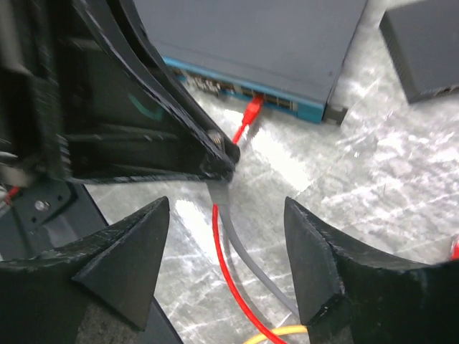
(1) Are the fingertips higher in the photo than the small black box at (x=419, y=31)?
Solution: No.
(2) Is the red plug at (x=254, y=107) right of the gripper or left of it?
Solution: Right, no doubt.
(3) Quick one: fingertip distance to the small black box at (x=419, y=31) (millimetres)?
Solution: The gap is 276mm.
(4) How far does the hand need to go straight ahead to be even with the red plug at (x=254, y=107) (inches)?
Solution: 6.2in more.
